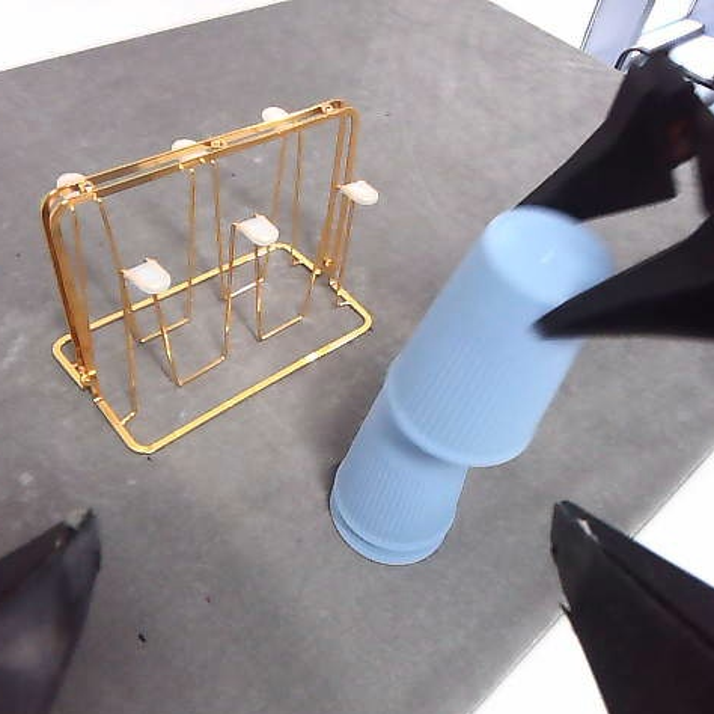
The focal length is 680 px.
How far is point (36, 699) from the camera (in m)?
0.101
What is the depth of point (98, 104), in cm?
75.9
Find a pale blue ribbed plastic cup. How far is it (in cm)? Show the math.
Location: (472, 384)
Edge pixels: (406, 345), (533, 431)
Size in the image = √((533 − 406)² + (431 − 345)²) = 153 px
Real size ≈ 7.3 cm
Distance = focal length × real size ÷ size in the image = 680 × 7.3 ÷ 153 = 32.4 cm
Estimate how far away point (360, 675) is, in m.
0.406
